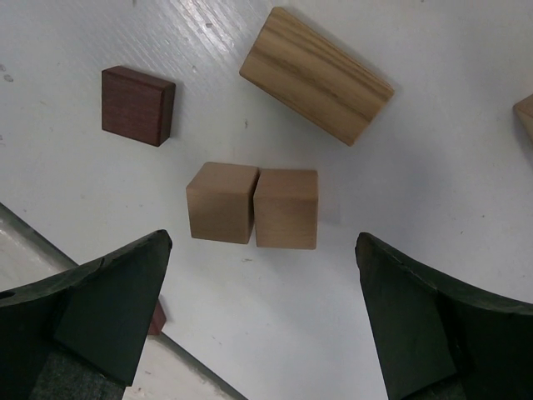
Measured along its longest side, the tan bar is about 5.9 cm.
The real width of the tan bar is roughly 3.1 cm.
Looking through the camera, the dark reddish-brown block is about 15.3 cm away.
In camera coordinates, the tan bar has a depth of 13.5 cm.
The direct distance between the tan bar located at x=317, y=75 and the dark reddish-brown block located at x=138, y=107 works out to 8.4 cm.
